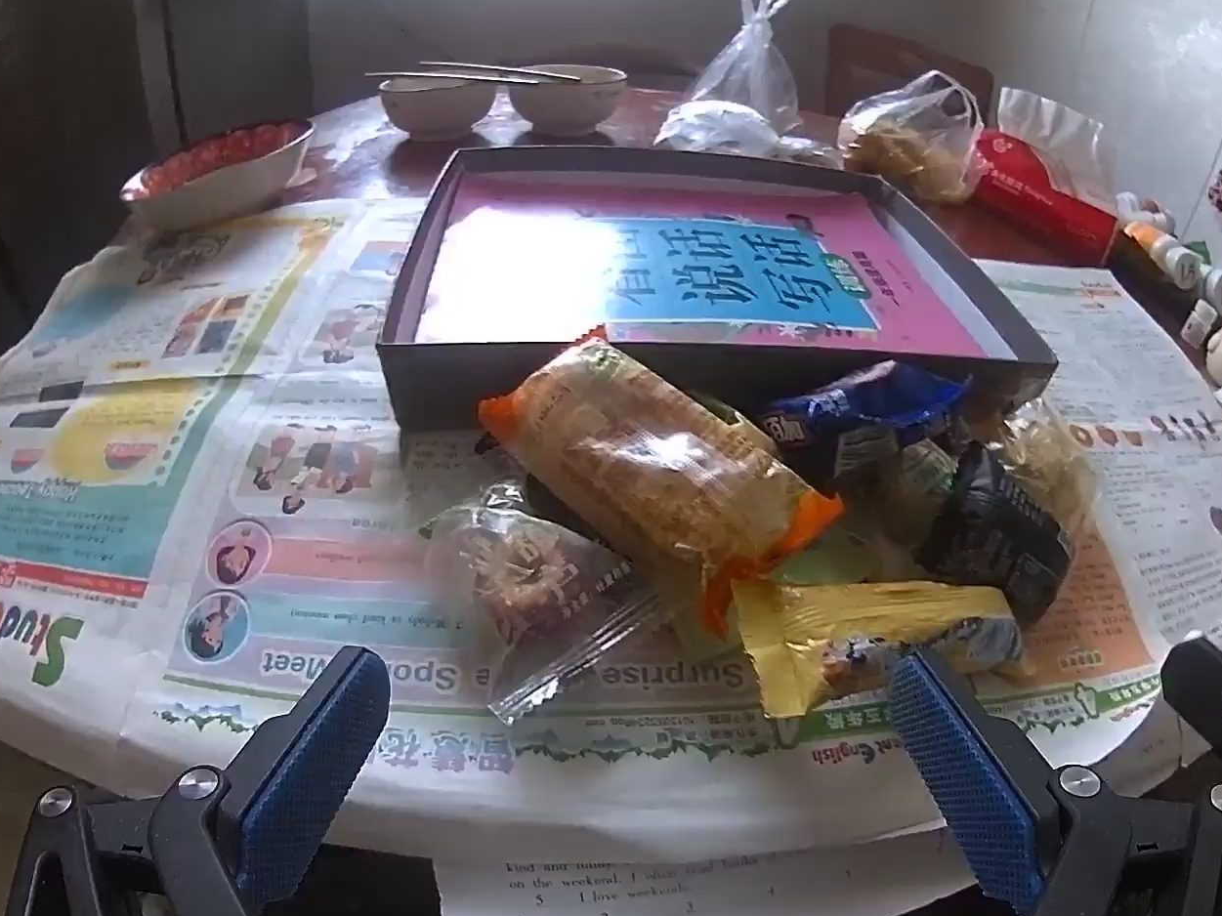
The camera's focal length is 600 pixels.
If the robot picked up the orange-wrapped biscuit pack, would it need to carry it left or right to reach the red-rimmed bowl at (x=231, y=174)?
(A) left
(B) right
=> A
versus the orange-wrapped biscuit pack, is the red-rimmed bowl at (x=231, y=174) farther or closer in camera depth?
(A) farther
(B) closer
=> A
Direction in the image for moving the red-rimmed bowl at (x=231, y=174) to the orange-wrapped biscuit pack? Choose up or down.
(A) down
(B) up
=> A
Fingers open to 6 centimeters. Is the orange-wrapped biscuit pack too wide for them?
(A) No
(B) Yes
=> A
